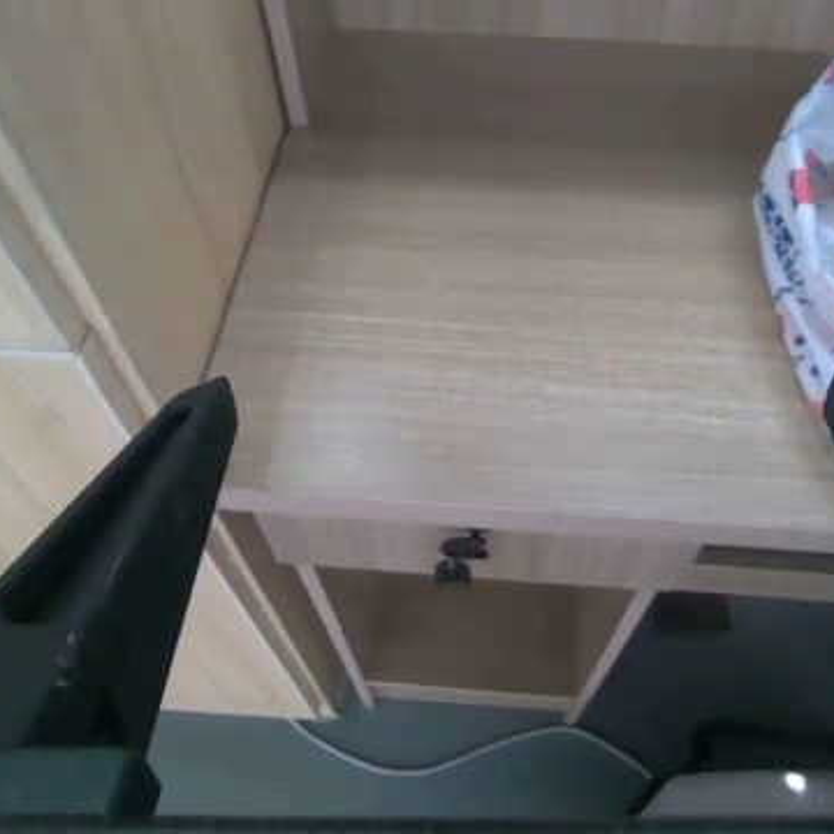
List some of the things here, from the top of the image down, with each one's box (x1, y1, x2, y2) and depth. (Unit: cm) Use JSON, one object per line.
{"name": "wooden drawer cabinet", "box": [257, 514, 697, 588], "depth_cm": 51.2}
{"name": "wooden drawer cabinet", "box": [301, 568, 651, 720], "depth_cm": 96.1}

